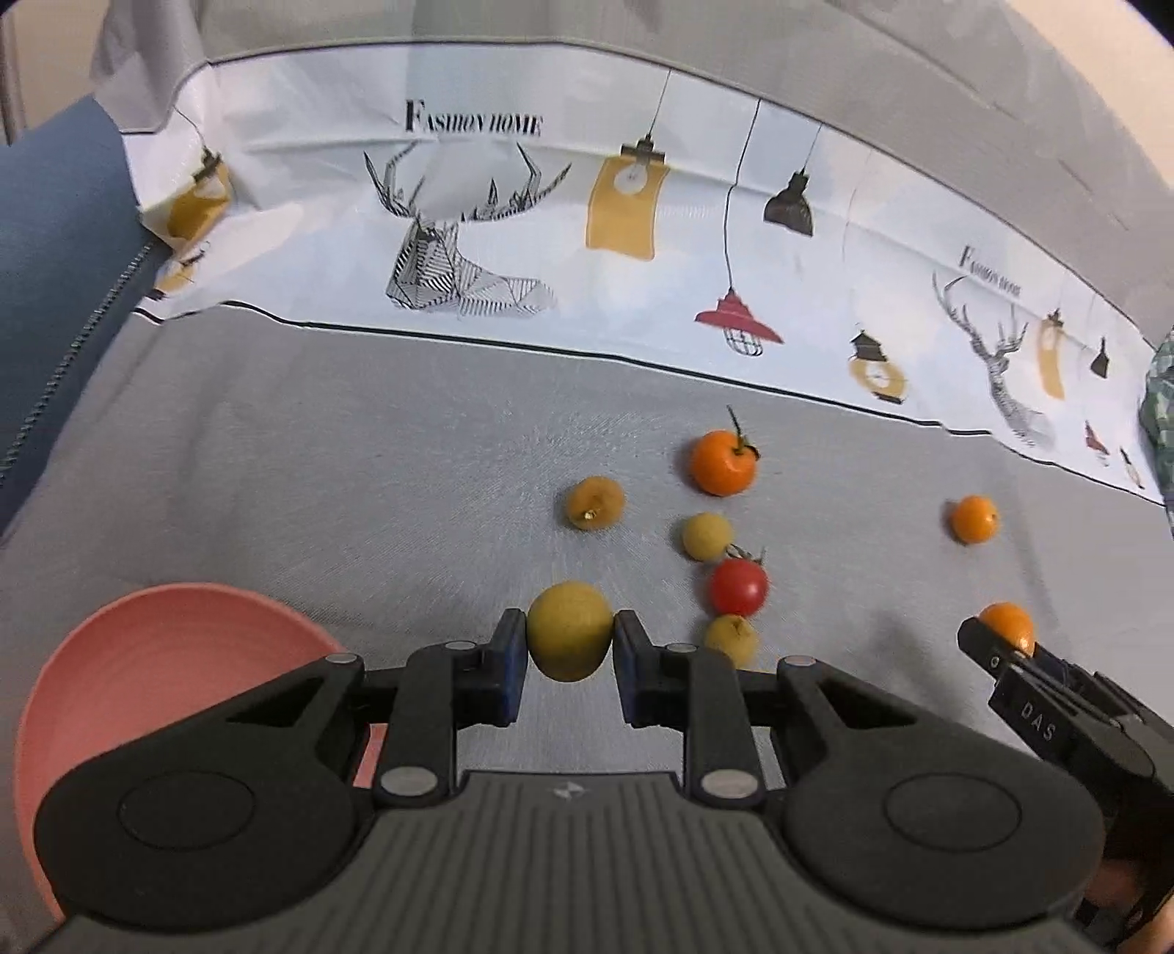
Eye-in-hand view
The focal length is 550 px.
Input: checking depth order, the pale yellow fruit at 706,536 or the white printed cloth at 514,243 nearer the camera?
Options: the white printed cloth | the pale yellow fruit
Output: the pale yellow fruit
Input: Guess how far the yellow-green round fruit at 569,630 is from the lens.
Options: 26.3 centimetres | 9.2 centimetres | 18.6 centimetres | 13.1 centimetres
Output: 13.1 centimetres
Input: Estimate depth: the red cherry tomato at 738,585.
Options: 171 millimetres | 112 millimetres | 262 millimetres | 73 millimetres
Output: 262 millimetres
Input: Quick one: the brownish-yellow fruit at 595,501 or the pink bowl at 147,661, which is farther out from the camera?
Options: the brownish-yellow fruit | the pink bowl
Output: the brownish-yellow fruit
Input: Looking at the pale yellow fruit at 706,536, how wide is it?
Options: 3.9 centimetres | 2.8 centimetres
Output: 2.8 centimetres
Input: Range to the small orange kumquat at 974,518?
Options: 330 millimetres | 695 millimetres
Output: 330 millimetres
